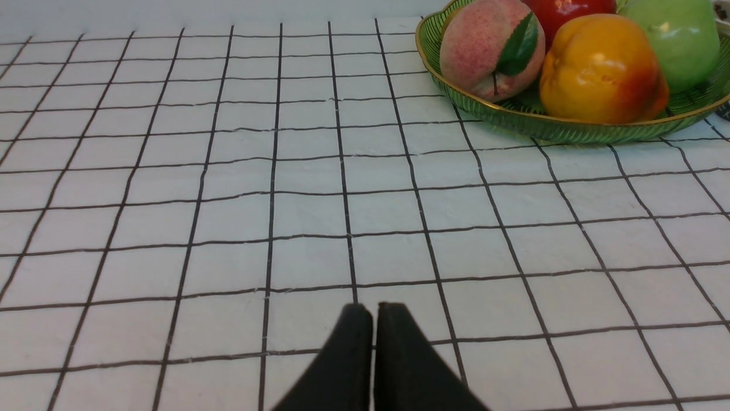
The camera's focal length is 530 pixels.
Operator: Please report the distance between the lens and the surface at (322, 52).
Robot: 496 mm
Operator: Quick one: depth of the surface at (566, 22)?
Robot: 376 mm
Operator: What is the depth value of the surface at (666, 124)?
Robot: 347 mm
